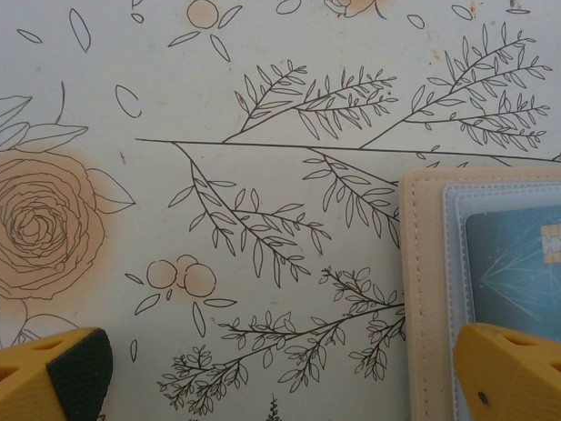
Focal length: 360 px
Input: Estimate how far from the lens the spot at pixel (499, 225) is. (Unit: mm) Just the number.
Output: 102
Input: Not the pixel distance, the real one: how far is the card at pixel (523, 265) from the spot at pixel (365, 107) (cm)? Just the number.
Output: 6.4
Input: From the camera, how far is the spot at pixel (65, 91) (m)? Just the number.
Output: 0.099
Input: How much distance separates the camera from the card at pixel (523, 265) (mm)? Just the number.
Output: 102
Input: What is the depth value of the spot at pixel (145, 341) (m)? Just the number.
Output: 0.097
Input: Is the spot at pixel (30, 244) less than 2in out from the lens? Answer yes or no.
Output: No.
